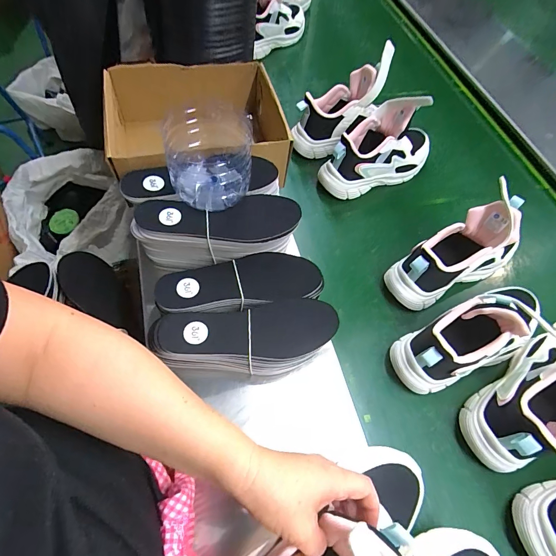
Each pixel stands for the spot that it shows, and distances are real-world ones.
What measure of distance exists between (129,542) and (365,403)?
315mm

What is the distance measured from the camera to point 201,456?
24.8cm

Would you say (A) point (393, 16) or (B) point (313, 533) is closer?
(B) point (313, 533)

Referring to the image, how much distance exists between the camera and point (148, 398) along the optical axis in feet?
0.81

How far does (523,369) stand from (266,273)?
1.162ft

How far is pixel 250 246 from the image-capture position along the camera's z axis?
44.4 cm

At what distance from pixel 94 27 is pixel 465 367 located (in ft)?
3.48

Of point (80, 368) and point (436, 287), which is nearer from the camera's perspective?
point (80, 368)

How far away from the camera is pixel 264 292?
1.425 feet

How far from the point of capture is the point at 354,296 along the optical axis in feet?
1.73

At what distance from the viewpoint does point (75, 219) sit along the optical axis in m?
1.13

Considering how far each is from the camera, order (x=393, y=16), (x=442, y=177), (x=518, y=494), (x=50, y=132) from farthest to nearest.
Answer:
1. (x=50, y=132)
2. (x=393, y=16)
3. (x=442, y=177)
4. (x=518, y=494)

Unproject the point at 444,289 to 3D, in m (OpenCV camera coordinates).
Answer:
(0.251, 0.017, 0.514)

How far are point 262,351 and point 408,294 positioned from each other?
248mm

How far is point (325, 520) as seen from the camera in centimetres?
26.7

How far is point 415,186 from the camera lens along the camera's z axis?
0.67 metres

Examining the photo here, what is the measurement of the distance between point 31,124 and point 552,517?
187.3 cm

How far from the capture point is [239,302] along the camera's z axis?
43.0cm

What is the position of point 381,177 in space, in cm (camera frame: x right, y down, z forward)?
(18.9, -18.2, 62.1)

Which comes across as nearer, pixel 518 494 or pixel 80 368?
pixel 80 368

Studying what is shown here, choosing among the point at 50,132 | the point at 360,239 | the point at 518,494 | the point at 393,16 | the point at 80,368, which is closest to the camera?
the point at 80,368

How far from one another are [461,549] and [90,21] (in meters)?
1.18

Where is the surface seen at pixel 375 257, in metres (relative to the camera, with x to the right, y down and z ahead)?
(0.165, -0.034, 0.576)
